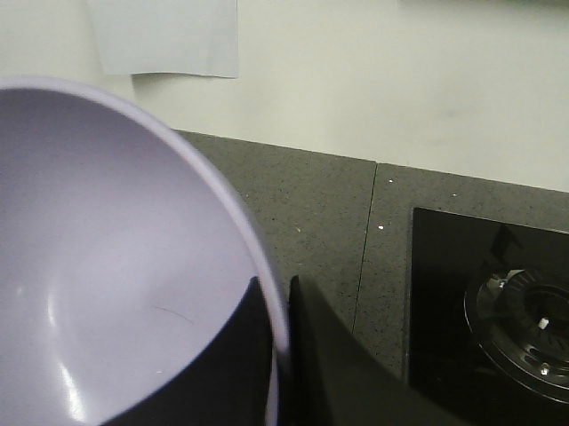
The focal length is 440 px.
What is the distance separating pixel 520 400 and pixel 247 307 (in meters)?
0.437

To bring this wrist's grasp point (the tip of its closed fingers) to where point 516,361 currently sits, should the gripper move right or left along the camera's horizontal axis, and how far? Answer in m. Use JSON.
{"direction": "right", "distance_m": 0.232}

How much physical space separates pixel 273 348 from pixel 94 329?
96mm

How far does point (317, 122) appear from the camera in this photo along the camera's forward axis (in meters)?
0.707

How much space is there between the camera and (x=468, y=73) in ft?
1.977

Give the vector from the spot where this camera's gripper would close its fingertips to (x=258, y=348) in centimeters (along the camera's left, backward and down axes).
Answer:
(0.5, 4.0, -0.2)

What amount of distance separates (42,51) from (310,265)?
1.918 ft

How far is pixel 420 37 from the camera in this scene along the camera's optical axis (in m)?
0.589

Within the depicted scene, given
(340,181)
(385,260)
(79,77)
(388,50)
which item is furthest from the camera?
(79,77)

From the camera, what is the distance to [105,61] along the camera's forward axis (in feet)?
2.201

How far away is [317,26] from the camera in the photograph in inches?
24.15

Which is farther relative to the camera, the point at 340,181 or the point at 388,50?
the point at 340,181

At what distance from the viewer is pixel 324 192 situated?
0.662m

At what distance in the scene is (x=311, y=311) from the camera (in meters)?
0.095

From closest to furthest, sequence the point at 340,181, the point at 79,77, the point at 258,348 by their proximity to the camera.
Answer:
the point at 258,348 < the point at 340,181 < the point at 79,77

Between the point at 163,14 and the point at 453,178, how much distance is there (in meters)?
0.498

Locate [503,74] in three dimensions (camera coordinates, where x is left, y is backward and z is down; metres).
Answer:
(-0.292, -0.593, -0.164)

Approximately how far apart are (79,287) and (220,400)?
0.120 meters

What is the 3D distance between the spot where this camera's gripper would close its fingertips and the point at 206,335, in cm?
4.5

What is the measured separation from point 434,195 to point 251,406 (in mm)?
643

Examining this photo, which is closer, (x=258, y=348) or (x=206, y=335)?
(x=258, y=348)

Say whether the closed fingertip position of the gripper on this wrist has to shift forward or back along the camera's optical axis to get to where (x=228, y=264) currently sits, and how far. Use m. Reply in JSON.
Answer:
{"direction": "forward", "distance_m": 0.023}

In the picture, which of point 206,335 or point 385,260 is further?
point 385,260

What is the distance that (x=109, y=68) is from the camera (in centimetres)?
68.0

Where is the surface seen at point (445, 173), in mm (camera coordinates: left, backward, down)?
(-256, -704, -39)

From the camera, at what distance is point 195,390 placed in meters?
0.067

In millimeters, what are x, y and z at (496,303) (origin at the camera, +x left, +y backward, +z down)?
(-231, -486, 115)
